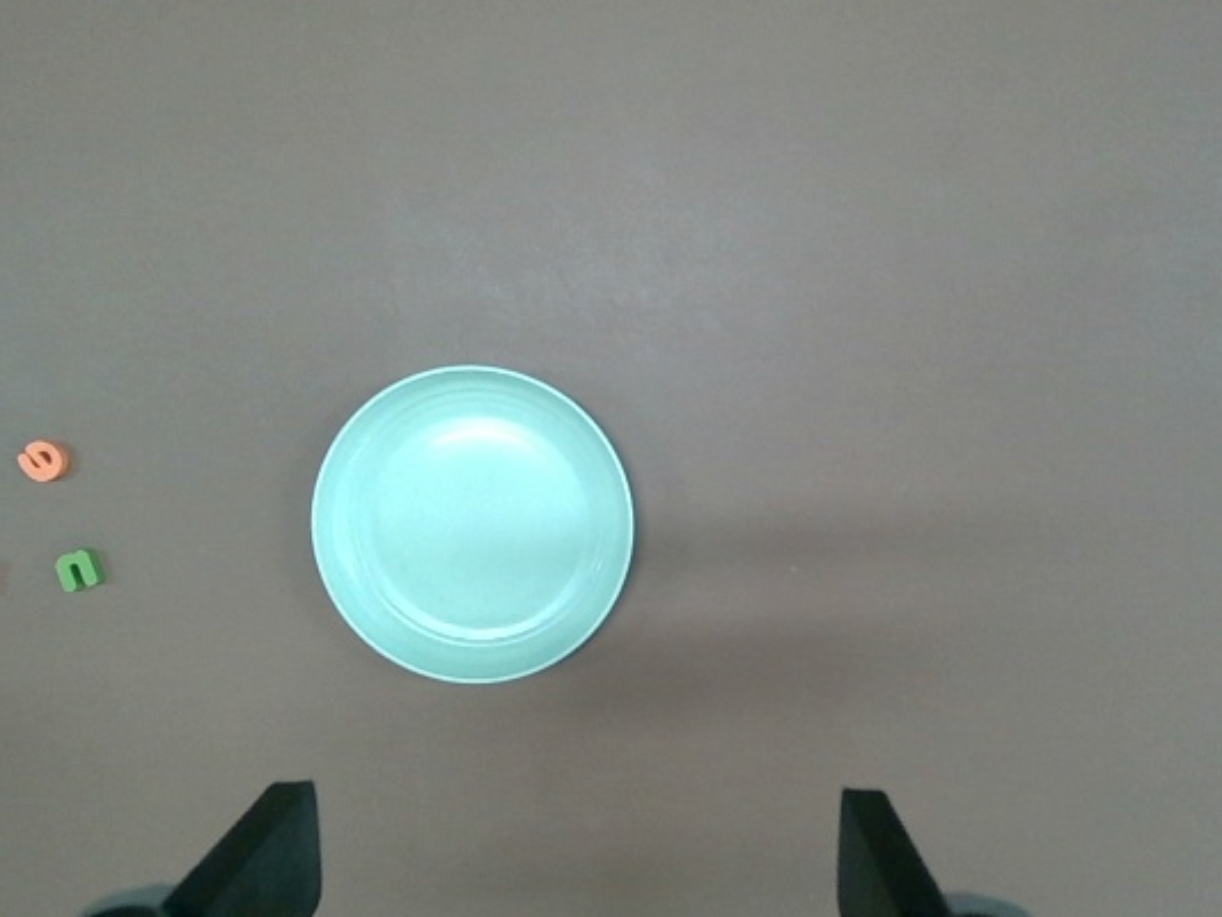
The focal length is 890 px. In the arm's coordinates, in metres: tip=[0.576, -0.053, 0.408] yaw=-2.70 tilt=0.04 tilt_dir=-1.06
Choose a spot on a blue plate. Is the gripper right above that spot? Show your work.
Blue plate: at (473, 510)
Where the gripper would land: (623, 532)
Offset right in the picture ≈ -0.096 m
Offset up in the picture ≈ 0.012 m
Picture right, in the arm's axes = (cos(yaw), sin(yaw)) = (cos(-2.70), sin(-2.70)) = (-0.904, -0.427)
Picture up, in the arm's axes = (-sin(yaw), cos(yaw)) = (0.427, -0.904)
Move = offset right × picture right + offset up × picture up = -0.096 × (-0.904, -0.427) + 0.012 × (0.427, -0.904) = (0.092, 0.030) m
Goal = tip + move = (0.576, -0.053) + (0.092, 0.030) = (0.668, -0.023) m
Distance to move = √(0.092² + 0.030²) = 0.097 m
Lined up (within 0.02 m)? 0.097 ≥ 0.02, so no
